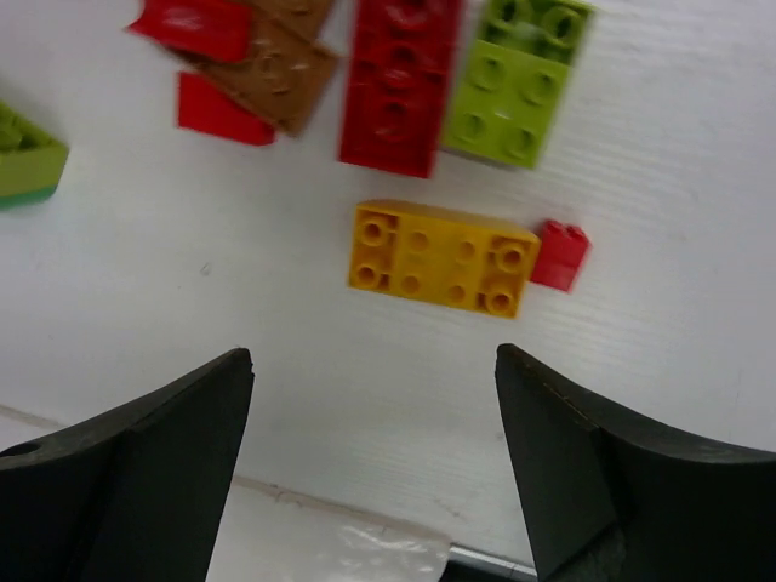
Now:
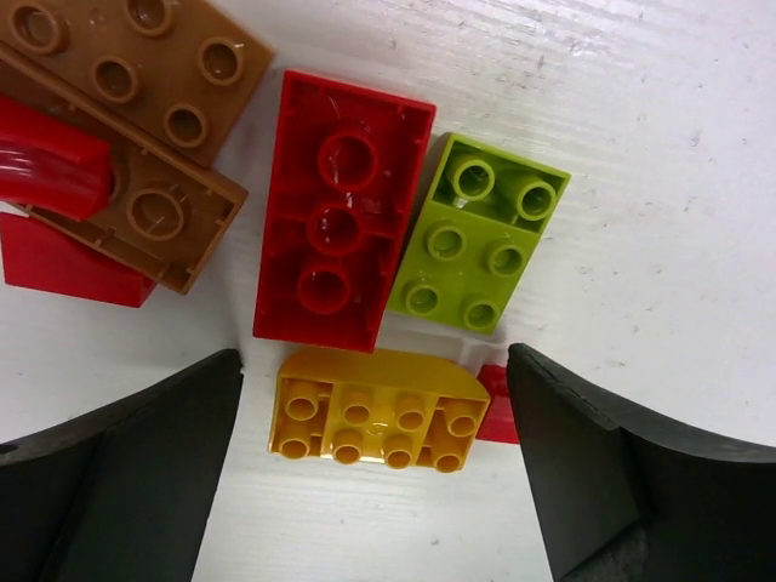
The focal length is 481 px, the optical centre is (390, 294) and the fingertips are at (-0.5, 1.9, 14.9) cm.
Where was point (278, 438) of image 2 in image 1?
[354, 265]
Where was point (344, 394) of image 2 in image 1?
[408, 226]
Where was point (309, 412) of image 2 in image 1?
[379, 239]
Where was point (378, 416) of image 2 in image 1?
[438, 250]
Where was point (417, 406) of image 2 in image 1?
[472, 239]
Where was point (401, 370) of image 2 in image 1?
[461, 216]
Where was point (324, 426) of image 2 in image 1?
[391, 256]
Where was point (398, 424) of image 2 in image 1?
[455, 257]
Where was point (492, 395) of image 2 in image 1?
[544, 241]
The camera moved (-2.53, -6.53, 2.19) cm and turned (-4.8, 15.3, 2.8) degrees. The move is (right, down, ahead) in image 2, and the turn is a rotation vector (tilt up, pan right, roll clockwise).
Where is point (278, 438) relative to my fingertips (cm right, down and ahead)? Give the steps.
Same point in image 1: (354, 265)
Lens distortion: small
With the camera's turn undone = (354, 265) rotated by (4.8, -15.3, -2.8) degrees = (215, 226)
Disparity in y = 226 - 438 = -212 px
Pixels from centre = 226 - 294 = -68 px
Depth = (focal length * move down - pixels from centre * move ahead) / disparity = (481 * (-6.53) - (-68) * 2.19) / (-212) = (-3140.93 - (-148.92)) / (-212) = -2992.01 / (-212) = 14.1 cm
Right of the camera = (x - centre x) * depth / focal length = (278 - 390) * 14.1 / 481 = -3.3 cm
Down from the camera = (y - centre y) * depth / focal length = (438 - 294) * 14.1 / 481 = 4.2 cm
Offset = (right, down, depth) - fingertips = (-3.3, 4.2, 14.1) - (-0.5, 1.9, 14.9) = (-2.8, 2.3, -0.8) cm
Between the fingers? maybe
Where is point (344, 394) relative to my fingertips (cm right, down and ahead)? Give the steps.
Same point in image 1: (408, 226)
Lens distortion: small
With the camera's turn undone = (408, 226) rotated by (4.8, -15.3, -2.8) degrees = (272, 184)
Disparity in y = 184 - 394 = -210 px
Pixels from centre = 184 - 294 = -110 px
Depth = (focal length * move down - pixels from centre * move ahead) / disparity = (481 * (-6.53) - (-110) * 2.19) / (-210) = (-3140.93 - (-240.9)) / (-210) = -2900.03 / (-210) = 13.8 cm
Right of the camera = (x - centre x) * depth / focal length = (344 - 390) * 13.8 / 481 = -1.3 cm
Down from the camera = (y - centre y) * depth / focal length = (394 - 294) * 13.8 / 481 = 2.9 cm
Offset = (right, down, depth) - fingertips = (-1.3, 2.9, 13.8) - (-0.5, 1.9, 14.9) = (-0.8, 1.0, -1.1) cm
Between the fingers? yes
